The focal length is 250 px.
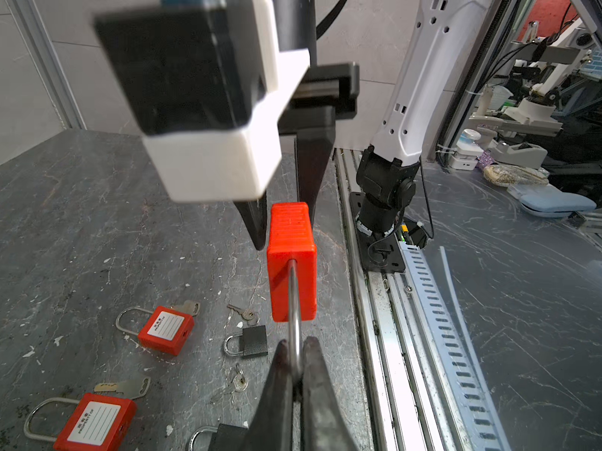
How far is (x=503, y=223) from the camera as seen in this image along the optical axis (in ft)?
1.771

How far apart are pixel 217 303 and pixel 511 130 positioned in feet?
3.955

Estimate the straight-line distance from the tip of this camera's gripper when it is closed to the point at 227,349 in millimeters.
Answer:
235

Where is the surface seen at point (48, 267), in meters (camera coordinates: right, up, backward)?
(-0.358, -0.054, -0.357)

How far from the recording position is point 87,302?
32.7 centimetres

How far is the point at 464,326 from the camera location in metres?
0.360

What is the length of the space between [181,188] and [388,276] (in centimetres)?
39.1

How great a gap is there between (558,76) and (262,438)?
1.376 metres

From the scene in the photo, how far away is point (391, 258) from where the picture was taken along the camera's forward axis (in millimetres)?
424

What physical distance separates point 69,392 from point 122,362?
0.153 feet

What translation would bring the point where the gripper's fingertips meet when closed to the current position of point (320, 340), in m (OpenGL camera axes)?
(0.026, -0.088, -0.230)

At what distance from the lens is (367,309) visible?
1.194 feet

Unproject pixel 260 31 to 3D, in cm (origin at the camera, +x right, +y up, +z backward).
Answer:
(-1.1, 5.1, -6.8)

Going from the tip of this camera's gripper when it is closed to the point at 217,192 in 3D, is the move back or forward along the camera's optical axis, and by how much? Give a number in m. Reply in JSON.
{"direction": "back", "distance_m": 0.026}

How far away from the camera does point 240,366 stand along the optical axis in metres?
0.295

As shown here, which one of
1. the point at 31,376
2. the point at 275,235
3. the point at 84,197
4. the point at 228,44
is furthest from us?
the point at 84,197

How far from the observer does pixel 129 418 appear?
0.812ft

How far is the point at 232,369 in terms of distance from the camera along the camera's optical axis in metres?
0.291

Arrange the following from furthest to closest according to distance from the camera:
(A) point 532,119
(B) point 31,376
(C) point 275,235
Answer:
(A) point 532,119 > (B) point 31,376 > (C) point 275,235

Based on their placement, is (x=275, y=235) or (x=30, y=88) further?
(x=30, y=88)

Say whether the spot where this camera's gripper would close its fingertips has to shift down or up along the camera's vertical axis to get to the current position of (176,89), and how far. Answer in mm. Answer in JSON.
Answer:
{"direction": "up", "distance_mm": 74}

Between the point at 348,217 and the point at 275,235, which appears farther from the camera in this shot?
the point at 348,217

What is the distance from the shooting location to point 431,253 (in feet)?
1.497

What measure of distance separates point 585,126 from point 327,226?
1392mm

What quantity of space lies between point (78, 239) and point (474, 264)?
65.6cm

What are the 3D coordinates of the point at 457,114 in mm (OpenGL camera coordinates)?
(405, 271, -649)

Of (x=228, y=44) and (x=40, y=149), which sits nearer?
(x=228, y=44)
